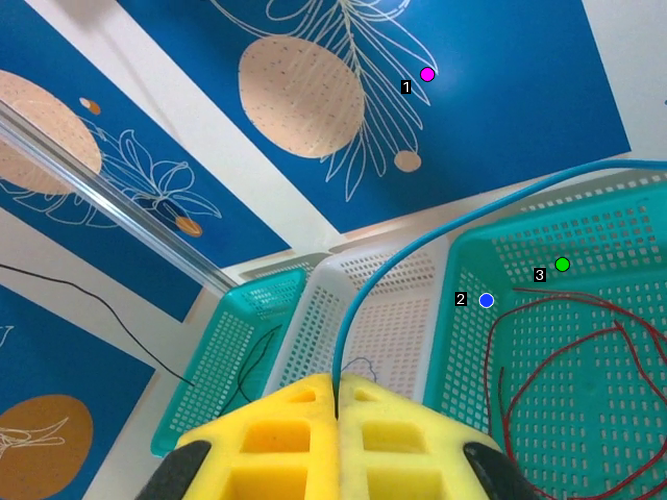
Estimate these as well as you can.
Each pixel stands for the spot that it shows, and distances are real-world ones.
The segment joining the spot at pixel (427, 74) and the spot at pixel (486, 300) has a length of 293 mm.
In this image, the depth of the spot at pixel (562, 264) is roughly 507 mm.
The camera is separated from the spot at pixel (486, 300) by 540 mm.
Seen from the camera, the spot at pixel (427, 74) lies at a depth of 435 mm.
